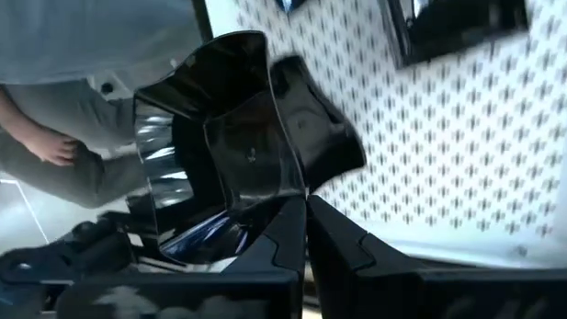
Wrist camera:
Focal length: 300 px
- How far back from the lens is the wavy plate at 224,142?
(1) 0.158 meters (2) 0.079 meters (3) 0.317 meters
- 1
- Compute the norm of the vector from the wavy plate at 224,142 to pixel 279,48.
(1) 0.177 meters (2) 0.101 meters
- 2
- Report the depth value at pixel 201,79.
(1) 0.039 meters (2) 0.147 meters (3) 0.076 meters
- 2
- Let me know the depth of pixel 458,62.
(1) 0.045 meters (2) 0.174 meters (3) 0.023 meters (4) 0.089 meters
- 2
